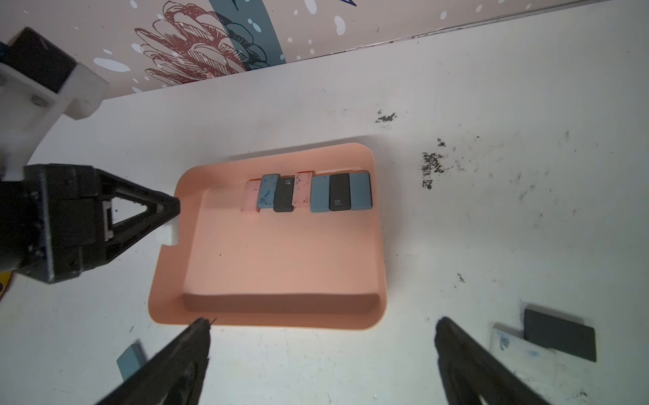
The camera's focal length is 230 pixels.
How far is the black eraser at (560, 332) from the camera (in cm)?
18.5
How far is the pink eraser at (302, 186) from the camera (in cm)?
31.1
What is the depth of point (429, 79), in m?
0.33
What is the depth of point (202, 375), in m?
0.09
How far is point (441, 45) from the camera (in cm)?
34.4
